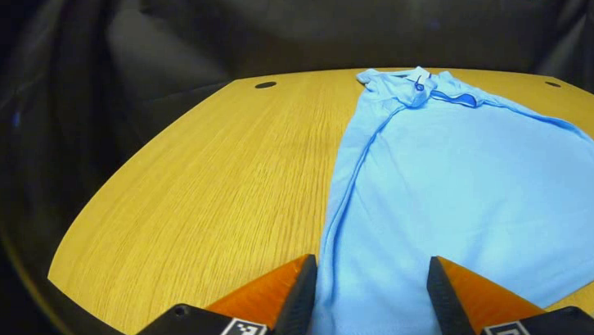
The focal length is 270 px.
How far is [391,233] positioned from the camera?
17.1 centimetres

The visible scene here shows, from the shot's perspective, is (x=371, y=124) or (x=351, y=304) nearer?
(x=351, y=304)

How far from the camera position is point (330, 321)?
12.4 cm

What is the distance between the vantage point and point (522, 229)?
0.136 meters

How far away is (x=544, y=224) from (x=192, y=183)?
343 mm

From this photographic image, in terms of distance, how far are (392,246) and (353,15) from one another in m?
0.674

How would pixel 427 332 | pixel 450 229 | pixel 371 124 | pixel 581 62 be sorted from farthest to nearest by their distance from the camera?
pixel 581 62 > pixel 371 124 > pixel 450 229 > pixel 427 332

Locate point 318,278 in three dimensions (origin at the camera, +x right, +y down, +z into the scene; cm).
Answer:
(0.9, 7.6, 14.8)

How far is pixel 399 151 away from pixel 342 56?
0.513 metres

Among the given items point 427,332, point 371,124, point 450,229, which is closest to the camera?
point 427,332

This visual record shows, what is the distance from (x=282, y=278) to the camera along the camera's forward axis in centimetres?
12.4

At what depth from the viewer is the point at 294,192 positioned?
23.7 cm

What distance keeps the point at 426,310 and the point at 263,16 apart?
76.5cm

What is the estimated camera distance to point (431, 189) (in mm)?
200

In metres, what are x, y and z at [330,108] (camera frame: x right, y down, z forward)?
(0.051, -0.108, 0.412)

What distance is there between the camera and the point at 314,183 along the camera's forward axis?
0.245m

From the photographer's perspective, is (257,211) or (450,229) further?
(257,211)

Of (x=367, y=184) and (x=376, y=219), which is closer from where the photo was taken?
(x=376, y=219)

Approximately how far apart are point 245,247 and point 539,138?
365mm

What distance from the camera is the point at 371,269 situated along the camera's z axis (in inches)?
5.90

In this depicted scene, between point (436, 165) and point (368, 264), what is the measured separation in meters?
0.138

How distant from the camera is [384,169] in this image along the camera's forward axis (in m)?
0.238

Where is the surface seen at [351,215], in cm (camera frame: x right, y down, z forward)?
(4.1, 4.2, 19.5)
